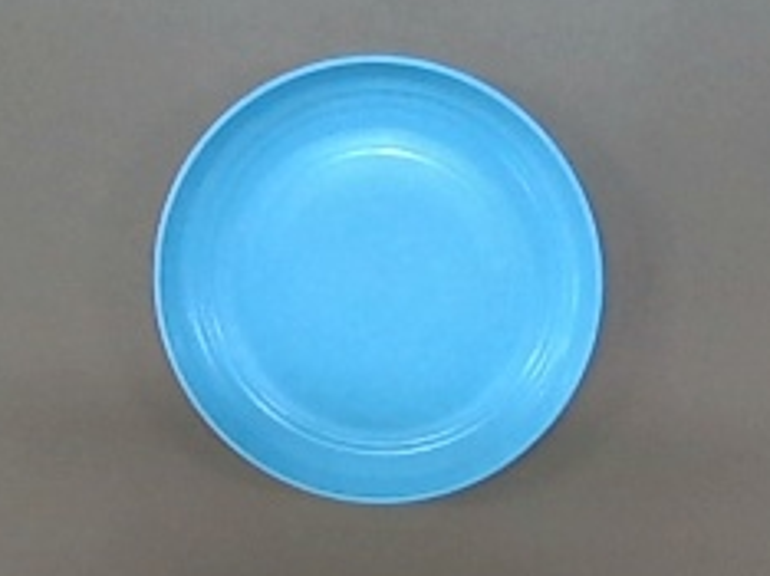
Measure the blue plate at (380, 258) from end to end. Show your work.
True span ≈ 19.6 cm
Edges: (378, 57), (378, 501)
Span in the image = 501 - 57 = 444 px
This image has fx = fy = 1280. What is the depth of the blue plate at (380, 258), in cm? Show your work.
Depth = focal length × true span / span in the image = 1280 × 19.6 / 444 = 56.5 cm
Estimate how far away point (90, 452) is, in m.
0.61
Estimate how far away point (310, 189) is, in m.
0.57
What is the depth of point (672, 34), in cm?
55.3
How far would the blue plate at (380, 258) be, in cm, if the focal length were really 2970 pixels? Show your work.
Depth = focal length × true span / span in the image = 2970 × 19.6 / 444 = 131.1 cm
